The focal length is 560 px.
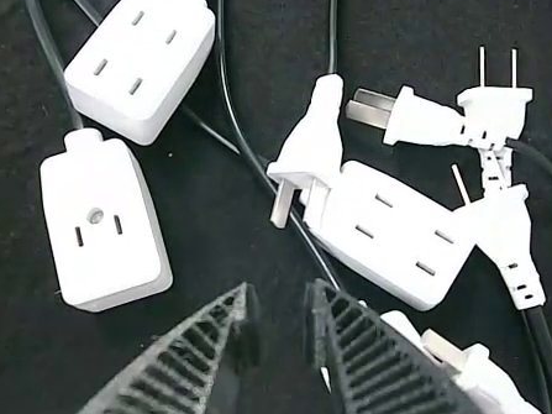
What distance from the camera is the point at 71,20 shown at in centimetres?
20.9

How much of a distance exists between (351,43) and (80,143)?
10.1 cm

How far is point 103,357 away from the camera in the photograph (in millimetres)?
182

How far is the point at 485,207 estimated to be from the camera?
18.1cm

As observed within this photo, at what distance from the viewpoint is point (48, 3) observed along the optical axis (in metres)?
0.210

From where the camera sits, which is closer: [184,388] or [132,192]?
[184,388]

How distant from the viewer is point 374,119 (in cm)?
18.8

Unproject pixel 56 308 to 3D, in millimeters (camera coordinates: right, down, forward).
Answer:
(-71, 33, 186)

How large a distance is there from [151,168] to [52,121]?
0.038m

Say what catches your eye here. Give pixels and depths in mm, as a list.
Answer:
- tangled plugs (416, 116): 185 mm

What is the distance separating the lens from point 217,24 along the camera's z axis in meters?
0.206

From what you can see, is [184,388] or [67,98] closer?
[184,388]

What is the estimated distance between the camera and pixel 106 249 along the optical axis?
0.558 feet

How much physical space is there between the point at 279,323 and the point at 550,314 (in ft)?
0.304

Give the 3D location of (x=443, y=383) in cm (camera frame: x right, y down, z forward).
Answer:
(2.9, 3.0, 9.4)

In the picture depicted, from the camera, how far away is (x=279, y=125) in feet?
0.659

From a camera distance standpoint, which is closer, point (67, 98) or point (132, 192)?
point (132, 192)

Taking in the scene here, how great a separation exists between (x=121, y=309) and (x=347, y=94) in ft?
0.355
